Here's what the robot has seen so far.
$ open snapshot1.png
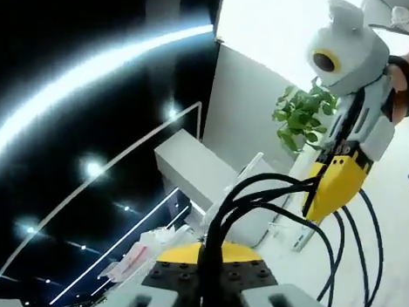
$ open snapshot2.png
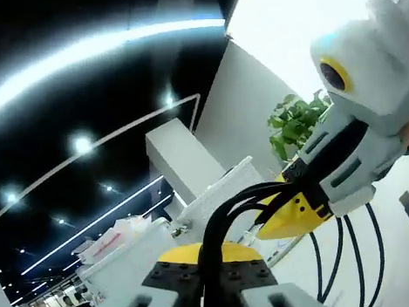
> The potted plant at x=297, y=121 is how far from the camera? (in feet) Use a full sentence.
From where the picture was taken, the potted plant at x=297, y=121 is about 2.5 ft away.
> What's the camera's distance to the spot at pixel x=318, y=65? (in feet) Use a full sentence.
From the lens, the spot at pixel x=318, y=65 is about 0.3 ft away.
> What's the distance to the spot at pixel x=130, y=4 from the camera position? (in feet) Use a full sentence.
The image puts the spot at pixel x=130, y=4 at a depth of 4.5 ft.
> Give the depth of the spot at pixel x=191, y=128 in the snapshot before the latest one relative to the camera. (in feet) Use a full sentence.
From where the picture was taken, the spot at pixel x=191, y=128 in the snapshot before the latest one is about 14.0 ft away.
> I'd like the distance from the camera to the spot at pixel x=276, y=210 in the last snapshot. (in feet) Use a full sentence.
The spot at pixel x=276, y=210 in the last snapshot lies at roughly 0.5 ft from the camera.
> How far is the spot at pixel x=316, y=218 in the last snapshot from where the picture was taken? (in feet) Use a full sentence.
The spot at pixel x=316, y=218 in the last snapshot is at a depth of 0.4 ft.
